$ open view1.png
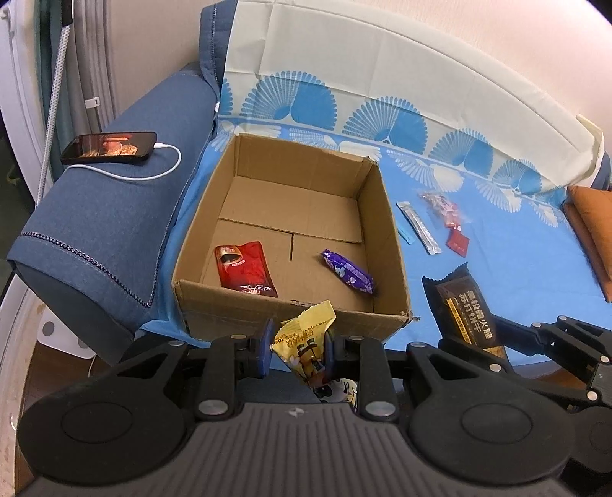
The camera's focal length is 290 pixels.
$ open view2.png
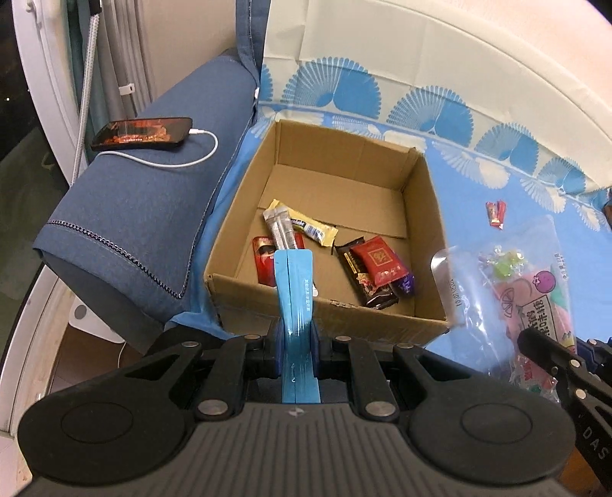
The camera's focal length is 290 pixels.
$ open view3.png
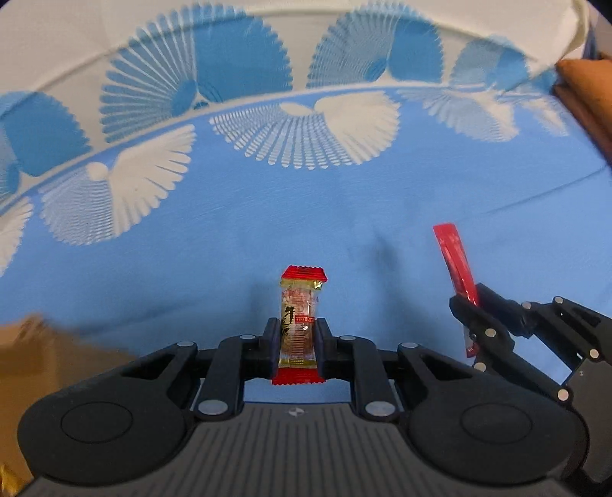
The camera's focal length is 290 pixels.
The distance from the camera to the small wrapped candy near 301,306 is 6.0 inches.
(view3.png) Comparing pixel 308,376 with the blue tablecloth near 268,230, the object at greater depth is the blue tablecloth near 268,230.
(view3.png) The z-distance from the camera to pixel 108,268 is 10.1 inches.
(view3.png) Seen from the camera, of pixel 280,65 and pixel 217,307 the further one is pixel 280,65.
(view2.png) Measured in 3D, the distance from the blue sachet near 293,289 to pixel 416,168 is 16.7 inches.
